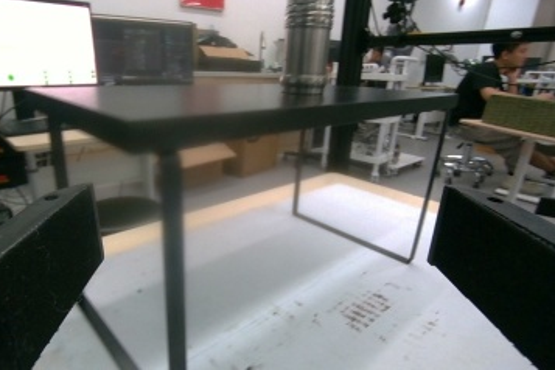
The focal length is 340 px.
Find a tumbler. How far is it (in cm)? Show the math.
Location: (308, 44)
Opposite edges: (286, 43), (328, 45)
Apparent span = √((328 − 286)² + (45 − 43)²) = 42 px
Actual span ≈ 3.5 cm
Depth = focal length × actual span / apparent span = 340 × 3.5 / 42 = 28.3 cm
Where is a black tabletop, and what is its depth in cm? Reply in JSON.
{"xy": [212, 111], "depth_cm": 17.0}
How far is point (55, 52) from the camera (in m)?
1.428
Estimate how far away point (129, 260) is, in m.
0.431
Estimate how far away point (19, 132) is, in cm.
123.5
